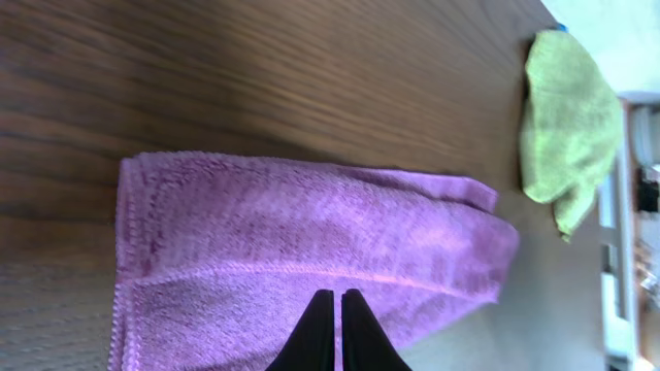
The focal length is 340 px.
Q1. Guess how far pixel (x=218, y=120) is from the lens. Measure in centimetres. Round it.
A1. 16

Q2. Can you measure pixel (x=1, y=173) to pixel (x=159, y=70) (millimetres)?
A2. 67

